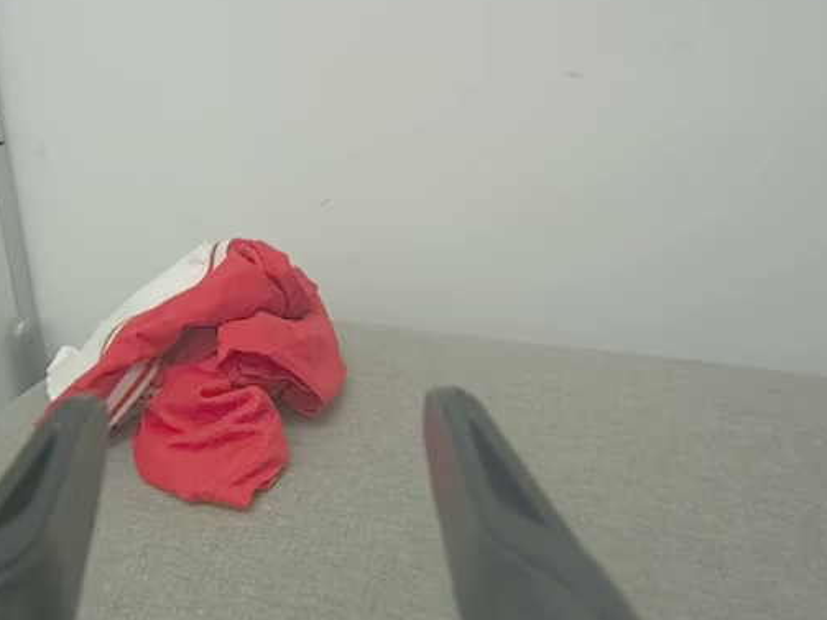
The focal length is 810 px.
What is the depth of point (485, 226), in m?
0.709
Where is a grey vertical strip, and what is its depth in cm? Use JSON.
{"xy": [25, 339], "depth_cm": 88.5}
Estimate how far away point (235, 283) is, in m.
0.434
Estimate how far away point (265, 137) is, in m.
0.735
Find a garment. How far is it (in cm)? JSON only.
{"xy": [222, 356], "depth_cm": 40.1}
